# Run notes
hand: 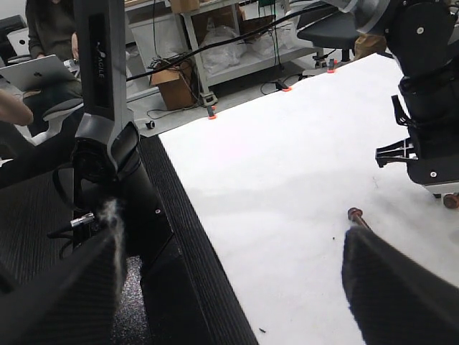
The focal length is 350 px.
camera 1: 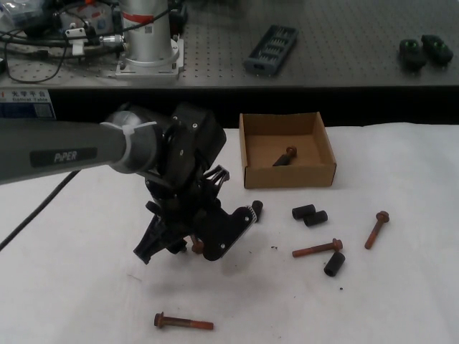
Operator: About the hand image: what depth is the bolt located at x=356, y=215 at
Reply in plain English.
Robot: Around 48 cm.
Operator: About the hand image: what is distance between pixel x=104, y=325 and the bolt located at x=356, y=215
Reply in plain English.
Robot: roughly 44 cm
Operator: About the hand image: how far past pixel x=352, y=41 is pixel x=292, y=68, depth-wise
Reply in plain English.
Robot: Depth difference is 85 cm.
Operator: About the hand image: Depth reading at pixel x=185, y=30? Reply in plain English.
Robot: Maybe 283 cm.
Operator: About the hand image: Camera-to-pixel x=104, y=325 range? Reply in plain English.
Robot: Depth: 9 cm.
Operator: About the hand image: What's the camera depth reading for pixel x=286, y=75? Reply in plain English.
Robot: It's 297 cm away.
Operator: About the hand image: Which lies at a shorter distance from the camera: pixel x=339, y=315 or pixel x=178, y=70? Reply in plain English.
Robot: Pixel x=339, y=315, it seems.
